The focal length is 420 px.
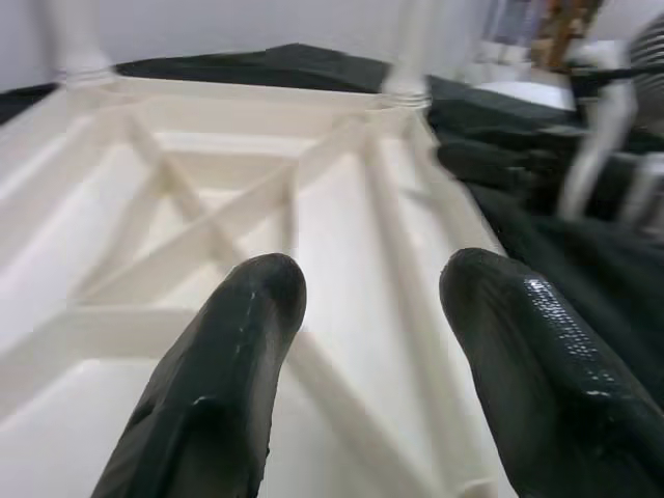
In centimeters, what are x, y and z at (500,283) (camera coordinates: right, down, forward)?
(3.0, 0.7, 7.5)

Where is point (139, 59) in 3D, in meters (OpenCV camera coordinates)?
(-0.217, -0.207, 0.449)

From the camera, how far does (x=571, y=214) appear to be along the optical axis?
262 millimetres

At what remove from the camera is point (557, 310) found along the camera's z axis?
6.6 centimetres

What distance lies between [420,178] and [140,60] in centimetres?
34.2

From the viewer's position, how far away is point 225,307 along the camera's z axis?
70mm

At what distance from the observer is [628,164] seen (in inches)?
9.46

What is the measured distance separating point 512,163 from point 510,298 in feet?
0.77

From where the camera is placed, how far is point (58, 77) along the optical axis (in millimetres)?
377

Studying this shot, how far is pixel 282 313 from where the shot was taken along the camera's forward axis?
0.275 feet

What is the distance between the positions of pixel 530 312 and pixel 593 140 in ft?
0.74

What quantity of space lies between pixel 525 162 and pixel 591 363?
245 mm

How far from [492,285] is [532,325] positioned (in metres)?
0.01

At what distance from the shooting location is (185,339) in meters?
0.07

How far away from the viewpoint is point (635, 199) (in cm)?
24.2

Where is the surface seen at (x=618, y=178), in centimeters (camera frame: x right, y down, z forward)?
(16.7, -4.1, 24.4)

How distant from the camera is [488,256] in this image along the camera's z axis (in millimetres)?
87
